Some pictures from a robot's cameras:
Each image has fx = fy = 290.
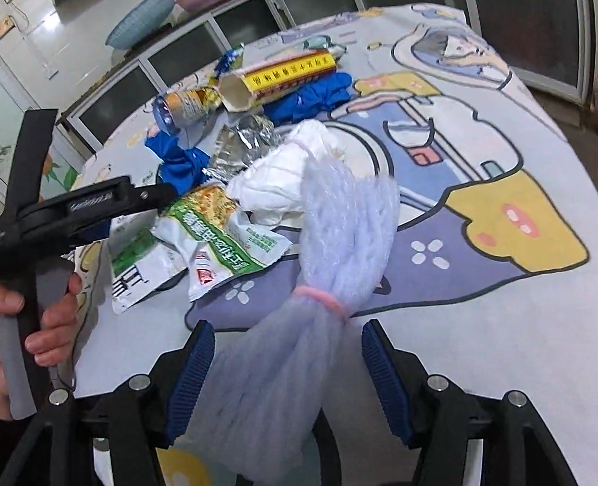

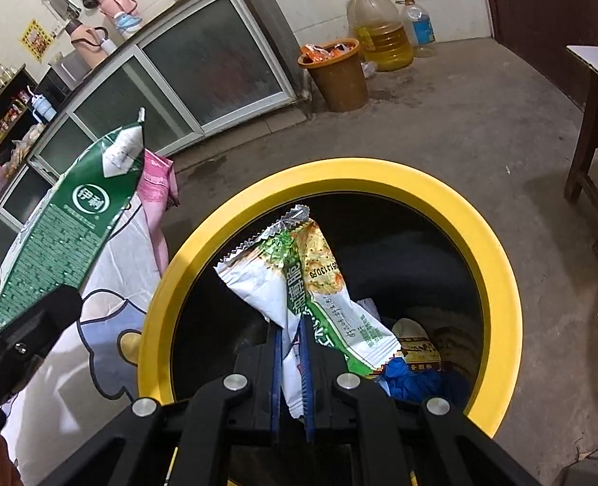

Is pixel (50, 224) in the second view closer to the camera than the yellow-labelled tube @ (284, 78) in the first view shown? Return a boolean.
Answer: true
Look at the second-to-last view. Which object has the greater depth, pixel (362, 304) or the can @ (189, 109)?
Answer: the can @ (189, 109)
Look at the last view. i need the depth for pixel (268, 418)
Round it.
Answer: approx. 7 cm
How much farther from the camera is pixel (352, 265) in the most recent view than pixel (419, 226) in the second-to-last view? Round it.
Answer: 16 cm
